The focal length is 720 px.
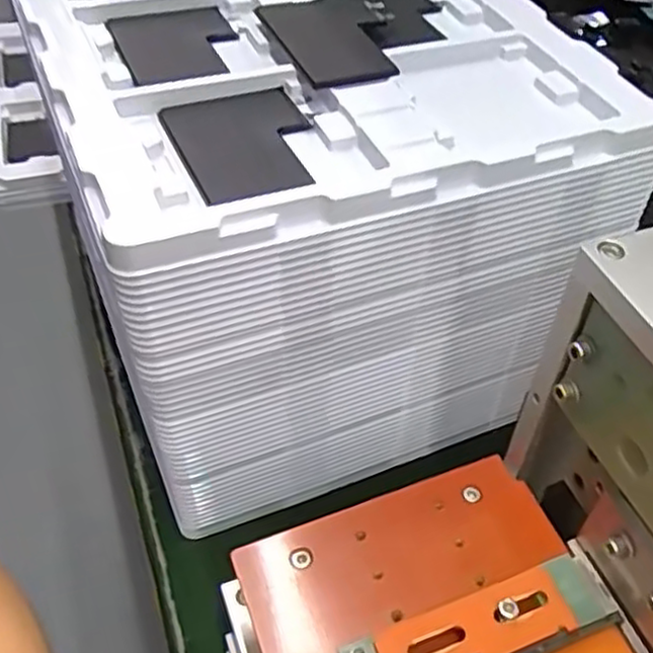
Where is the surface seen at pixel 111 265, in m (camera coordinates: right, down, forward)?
(-0.080, -0.022, 0.284)

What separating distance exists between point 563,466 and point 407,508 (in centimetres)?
7.7

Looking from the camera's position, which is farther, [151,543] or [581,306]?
[151,543]

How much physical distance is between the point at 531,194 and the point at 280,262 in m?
0.13

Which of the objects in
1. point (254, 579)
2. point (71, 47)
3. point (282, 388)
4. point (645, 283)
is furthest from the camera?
point (71, 47)

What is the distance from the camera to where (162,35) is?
1.442 feet

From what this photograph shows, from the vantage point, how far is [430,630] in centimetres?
27.8

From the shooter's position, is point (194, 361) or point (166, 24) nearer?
point (194, 361)

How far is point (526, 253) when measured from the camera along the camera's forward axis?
0.37 meters

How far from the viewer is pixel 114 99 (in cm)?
34.7

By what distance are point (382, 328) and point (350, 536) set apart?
107 mm

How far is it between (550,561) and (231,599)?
0.507 feet

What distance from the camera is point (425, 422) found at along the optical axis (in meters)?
0.45

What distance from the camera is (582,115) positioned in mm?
374

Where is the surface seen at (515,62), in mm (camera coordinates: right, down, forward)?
(108, -150, 410)

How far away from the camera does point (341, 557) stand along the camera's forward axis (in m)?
0.31

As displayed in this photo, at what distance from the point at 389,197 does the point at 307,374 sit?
0.355 feet

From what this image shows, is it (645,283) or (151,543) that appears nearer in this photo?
(645,283)

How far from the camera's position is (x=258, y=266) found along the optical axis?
30.7 cm

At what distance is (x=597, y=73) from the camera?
1.245 ft

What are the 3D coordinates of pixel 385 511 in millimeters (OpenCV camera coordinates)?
(27, 85, 325)

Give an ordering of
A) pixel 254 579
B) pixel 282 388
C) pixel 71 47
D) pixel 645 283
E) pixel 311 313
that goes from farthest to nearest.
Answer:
pixel 71 47 → pixel 282 388 → pixel 311 313 → pixel 254 579 → pixel 645 283

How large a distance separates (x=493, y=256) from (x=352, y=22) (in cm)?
15.4
